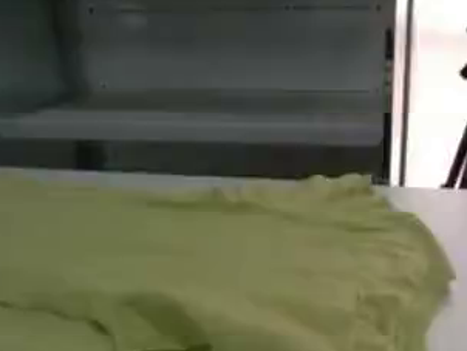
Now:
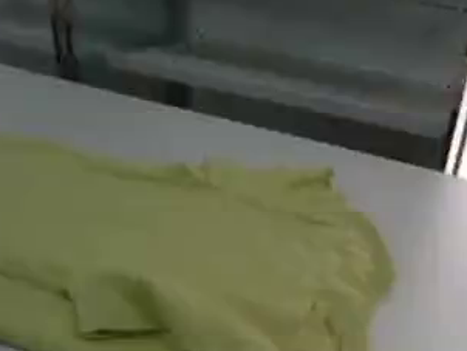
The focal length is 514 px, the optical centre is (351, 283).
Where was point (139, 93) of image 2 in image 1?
[46, 161]
